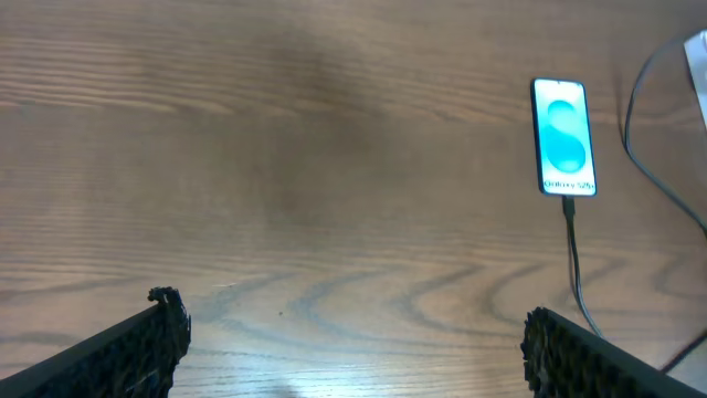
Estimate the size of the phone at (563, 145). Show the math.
Physical size ≈ 15.5 cm
Edge pixels: (559, 81), (567, 195)
Apparent size = √((567 − 559)² + (195 − 81)²) = 114 px
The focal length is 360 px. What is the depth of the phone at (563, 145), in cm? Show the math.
Distance from the camera = focal length × physical size / apparent size = 360 × 15.5 / 114 = 48.9 cm
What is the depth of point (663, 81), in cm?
51.3
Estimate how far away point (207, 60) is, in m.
0.42
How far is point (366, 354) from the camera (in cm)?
37.8
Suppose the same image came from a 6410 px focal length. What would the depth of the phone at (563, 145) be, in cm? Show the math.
Distance from the camera = focal length × physical size / apparent size = 6410 × 15.5 / 114 = 871.5 cm
